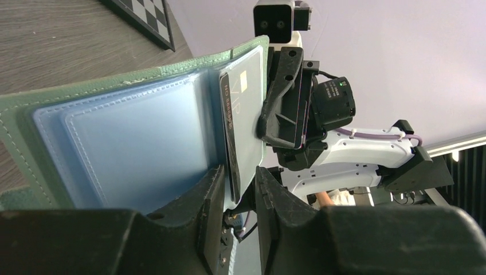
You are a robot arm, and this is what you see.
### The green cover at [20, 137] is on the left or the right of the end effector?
left

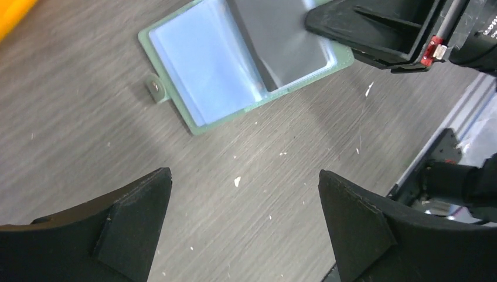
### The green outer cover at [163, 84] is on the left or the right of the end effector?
left

